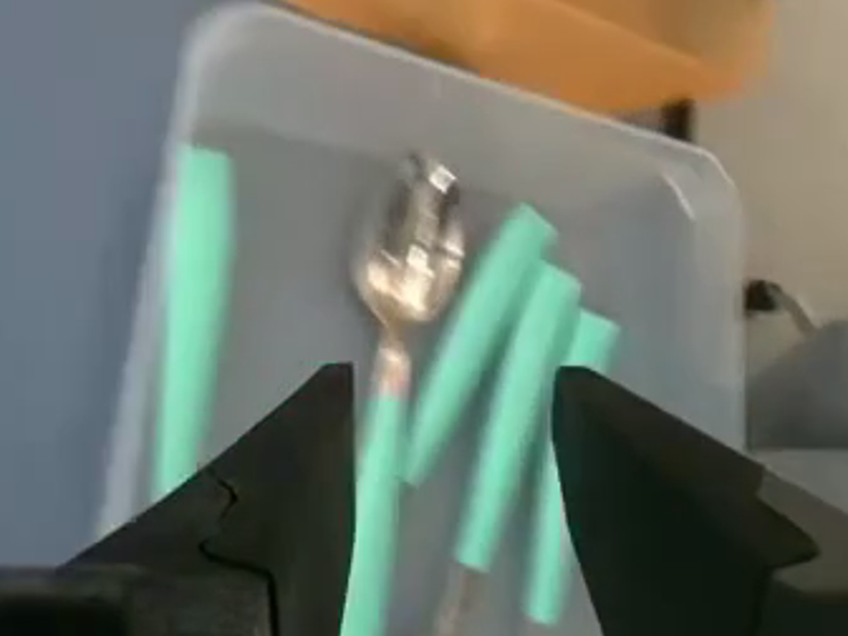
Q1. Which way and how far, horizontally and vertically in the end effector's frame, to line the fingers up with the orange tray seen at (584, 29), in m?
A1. right by 0.055 / up by 0.034

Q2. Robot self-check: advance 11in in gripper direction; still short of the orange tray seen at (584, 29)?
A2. No

